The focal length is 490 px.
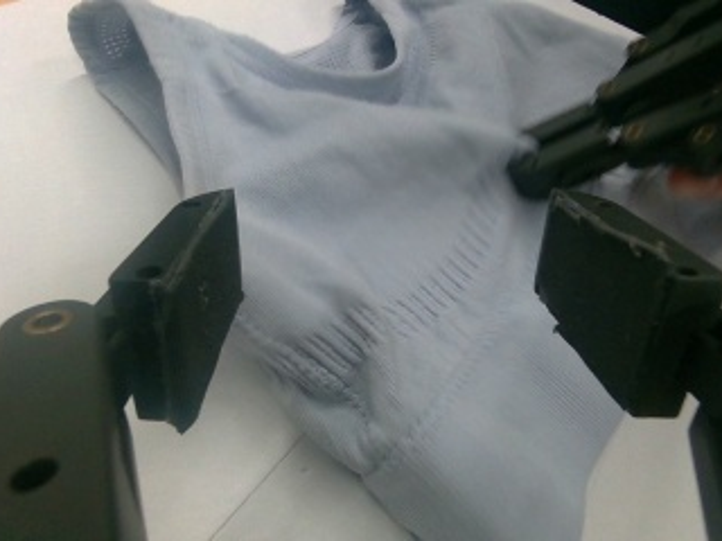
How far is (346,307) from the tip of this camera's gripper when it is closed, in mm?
75

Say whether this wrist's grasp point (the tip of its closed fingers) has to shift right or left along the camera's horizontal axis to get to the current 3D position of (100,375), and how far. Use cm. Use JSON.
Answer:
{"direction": "left", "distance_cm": 4.5}

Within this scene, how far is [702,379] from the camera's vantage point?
0.08 metres

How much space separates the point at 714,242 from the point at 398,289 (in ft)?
0.59

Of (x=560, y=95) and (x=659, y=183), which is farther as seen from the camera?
(x=560, y=95)

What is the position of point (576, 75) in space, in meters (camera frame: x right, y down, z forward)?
(0.129, -0.116, 0.291)

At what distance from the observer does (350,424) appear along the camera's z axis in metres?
0.17

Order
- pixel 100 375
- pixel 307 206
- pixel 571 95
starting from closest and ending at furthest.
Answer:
pixel 100 375 < pixel 307 206 < pixel 571 95

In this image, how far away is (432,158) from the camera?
23.4cm

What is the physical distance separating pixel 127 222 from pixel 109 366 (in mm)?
157

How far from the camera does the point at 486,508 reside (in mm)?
163

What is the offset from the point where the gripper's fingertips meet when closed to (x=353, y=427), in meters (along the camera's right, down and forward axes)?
(-0.012, 0.052, 0.058)

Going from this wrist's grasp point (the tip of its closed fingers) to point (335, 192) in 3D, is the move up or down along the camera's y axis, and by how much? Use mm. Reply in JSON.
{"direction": "up", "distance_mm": 36}

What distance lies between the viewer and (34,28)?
0.28 meters

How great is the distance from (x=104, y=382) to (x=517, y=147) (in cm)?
22.0

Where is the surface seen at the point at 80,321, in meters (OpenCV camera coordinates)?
(-0.043, 0.008, 0.075)

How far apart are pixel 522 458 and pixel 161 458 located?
12.5cm

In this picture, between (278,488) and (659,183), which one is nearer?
(278,488)

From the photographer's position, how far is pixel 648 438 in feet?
0.64

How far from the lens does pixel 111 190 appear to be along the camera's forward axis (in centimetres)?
21.8

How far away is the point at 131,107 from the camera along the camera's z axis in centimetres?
24.2

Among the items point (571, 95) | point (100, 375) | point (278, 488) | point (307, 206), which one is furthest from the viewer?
point (571, 95)

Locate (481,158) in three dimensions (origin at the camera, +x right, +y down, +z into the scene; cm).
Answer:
(6.0, -5.6, 24.4)

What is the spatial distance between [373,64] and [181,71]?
0.13 m

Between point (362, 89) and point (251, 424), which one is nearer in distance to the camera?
point (251, 424)

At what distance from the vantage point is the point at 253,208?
19.8cm

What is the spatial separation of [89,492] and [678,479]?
21.2 cm
